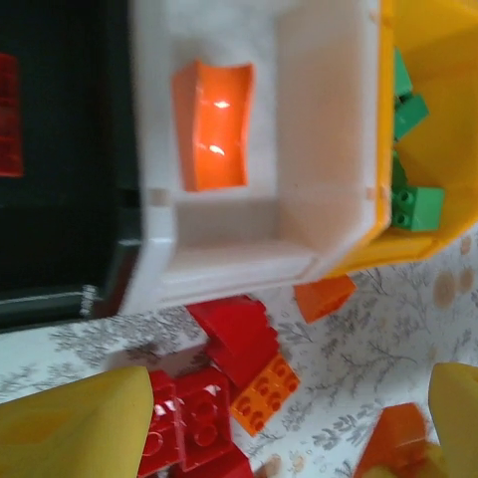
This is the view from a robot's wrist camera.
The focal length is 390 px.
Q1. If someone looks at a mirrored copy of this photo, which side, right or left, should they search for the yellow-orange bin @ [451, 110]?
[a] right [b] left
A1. b

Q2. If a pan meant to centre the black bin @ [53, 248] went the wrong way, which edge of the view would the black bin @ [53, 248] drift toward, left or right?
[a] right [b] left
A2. b

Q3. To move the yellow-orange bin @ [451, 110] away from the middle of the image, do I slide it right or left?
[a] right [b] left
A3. a

